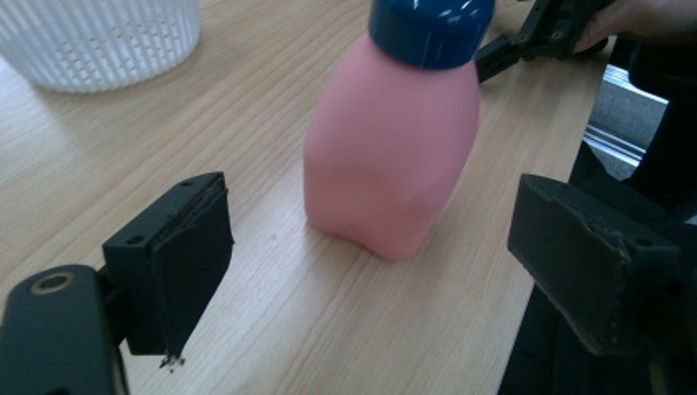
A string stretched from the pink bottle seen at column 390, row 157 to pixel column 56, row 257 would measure 18 cm.
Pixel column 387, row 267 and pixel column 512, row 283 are 7 cm apart.
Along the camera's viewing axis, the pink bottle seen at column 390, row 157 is 13 cm out.
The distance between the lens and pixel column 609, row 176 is 30 cm.
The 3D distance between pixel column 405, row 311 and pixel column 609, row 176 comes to 24 cm.
